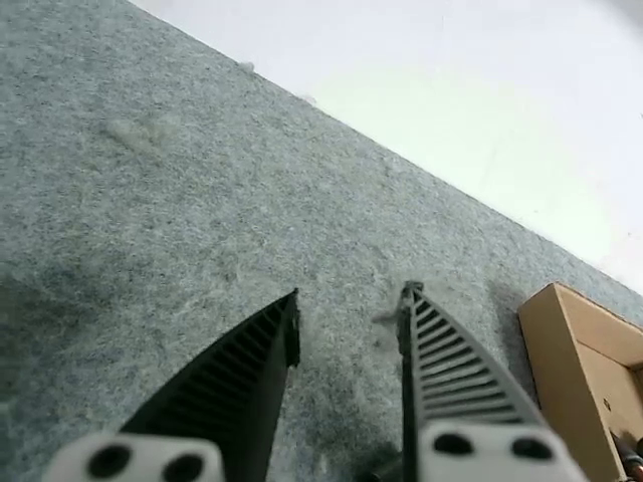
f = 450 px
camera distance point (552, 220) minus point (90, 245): 29.2 centimetres
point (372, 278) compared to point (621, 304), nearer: Point (372, 278)
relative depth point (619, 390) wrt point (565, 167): -7.9 centimetres
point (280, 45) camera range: 39.3 centimetres
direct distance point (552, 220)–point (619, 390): 19.3 centimetres
